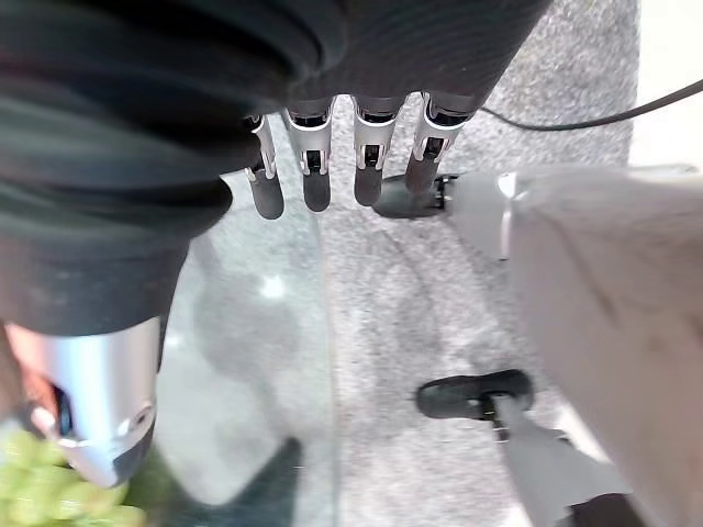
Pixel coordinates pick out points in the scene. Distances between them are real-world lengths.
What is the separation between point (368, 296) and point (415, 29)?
1.856 ft

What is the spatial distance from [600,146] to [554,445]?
1.429ft

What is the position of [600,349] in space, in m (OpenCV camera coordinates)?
(0.122, 0.031, 0.160)

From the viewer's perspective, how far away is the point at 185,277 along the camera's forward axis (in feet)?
2.164

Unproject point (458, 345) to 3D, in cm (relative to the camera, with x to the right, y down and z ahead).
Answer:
(22.0, 11.1, 61.5)

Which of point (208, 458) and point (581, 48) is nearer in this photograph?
point (581, 48)

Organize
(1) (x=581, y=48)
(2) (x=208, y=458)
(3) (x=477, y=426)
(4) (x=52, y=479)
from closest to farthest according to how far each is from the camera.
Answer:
(4) (x=52, y=479)
(1) (x=581, y=48)
(3) (x=477, y=426)
(2) (x=208, y=458)

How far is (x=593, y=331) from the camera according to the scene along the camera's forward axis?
16.2 centimetres

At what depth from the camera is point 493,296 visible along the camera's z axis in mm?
596

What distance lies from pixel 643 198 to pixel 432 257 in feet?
1.482

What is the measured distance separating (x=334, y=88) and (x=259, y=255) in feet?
1.888

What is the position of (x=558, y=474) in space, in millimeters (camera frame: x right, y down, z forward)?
(233, 200, 363)

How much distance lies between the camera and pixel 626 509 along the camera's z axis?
0.284 m

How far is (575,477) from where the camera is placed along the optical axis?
1.140 feet

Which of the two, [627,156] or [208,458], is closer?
[627,156]

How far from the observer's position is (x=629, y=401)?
14.7 centimetres

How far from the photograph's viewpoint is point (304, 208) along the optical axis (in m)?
0.603

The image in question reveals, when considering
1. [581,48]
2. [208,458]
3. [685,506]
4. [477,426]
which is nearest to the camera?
[685,506]

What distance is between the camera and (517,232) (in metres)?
0.221

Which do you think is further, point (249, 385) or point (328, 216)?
point (249, 385)

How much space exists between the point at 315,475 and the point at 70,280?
30.99 inches

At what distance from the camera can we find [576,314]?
172 millimetres

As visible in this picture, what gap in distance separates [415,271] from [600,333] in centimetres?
44.0
